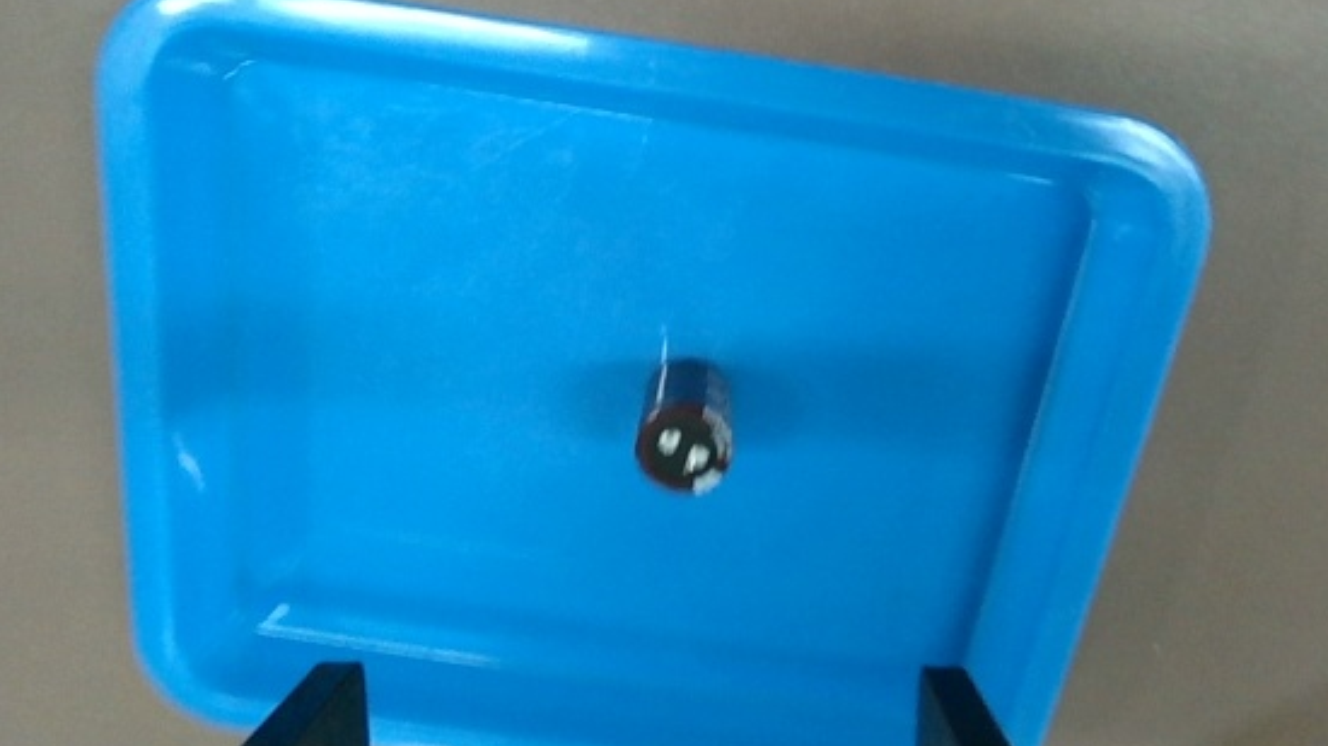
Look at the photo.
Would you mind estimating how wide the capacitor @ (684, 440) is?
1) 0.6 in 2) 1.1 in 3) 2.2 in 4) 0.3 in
2) 1.1 in
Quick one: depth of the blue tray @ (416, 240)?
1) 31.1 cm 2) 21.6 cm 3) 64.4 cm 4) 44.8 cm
1) 31.1 cm
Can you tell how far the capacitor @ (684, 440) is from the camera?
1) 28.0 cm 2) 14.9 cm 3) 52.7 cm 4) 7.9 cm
1) 28.0 cm
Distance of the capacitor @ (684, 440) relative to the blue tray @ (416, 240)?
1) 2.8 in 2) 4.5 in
2) 4.5 in
